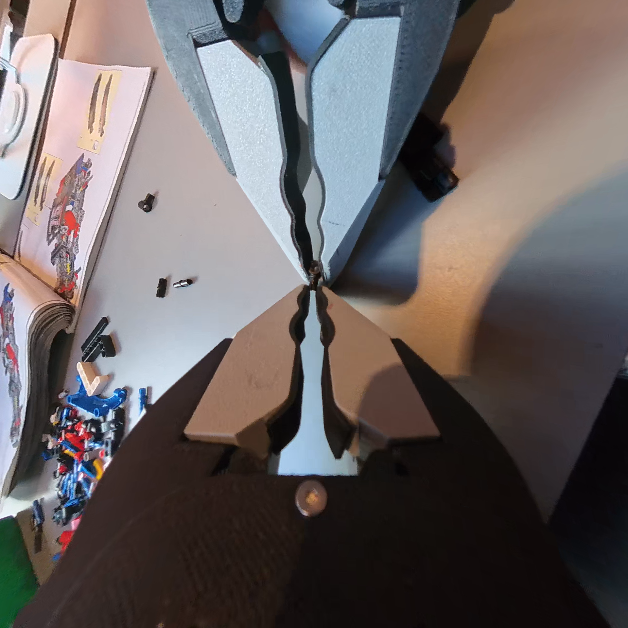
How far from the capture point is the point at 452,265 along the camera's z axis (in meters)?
0.125

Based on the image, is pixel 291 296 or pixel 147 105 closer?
pixel 291 296

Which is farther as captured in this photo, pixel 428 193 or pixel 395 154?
pixel 428 193

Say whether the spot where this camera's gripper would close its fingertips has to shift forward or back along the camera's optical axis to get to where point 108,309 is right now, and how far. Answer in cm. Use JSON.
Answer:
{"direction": "forward", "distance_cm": 10.2}

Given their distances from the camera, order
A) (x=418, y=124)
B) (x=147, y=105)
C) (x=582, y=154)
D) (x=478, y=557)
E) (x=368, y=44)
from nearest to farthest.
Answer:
1. (x=478, y=557)
2. (x=368, y=44)
3. (x=582, y=154)
4. (x=418, y=124)
5. (x=147, y=105)

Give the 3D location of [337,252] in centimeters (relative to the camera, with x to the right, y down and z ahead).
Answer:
(1.1, -2.9, 12.4)

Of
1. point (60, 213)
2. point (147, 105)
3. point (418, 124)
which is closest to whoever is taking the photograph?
point (418, 124)

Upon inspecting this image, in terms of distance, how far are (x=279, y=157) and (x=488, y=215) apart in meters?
0.095

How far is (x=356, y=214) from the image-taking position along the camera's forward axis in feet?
0.354

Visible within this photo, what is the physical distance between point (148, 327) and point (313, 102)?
214 millimetres

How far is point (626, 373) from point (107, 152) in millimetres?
411

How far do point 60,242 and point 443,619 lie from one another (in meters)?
0.418

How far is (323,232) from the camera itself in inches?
4.60

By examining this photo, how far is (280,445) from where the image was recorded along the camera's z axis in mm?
74

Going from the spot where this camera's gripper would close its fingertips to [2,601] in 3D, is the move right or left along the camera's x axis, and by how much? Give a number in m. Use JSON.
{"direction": "left", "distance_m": 0.298}

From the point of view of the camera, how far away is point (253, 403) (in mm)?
72

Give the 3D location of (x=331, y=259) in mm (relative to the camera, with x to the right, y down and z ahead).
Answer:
(9, -26, 127)

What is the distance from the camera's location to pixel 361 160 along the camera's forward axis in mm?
94

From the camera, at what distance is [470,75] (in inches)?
4.98

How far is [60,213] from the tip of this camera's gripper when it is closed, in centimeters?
34.2

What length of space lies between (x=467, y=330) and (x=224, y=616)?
12.3 cm

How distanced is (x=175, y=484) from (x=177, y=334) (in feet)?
0.567

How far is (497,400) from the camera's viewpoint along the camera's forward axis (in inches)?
4.47

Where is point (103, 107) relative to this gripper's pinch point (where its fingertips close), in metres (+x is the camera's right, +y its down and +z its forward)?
(-0.222, -0.203, 0.126)

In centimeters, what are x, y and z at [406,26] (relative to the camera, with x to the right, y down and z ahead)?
(2.4, -7.6, 7.0)

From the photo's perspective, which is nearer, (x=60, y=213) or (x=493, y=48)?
(x=493, y=48)

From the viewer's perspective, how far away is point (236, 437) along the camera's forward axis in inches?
2.52
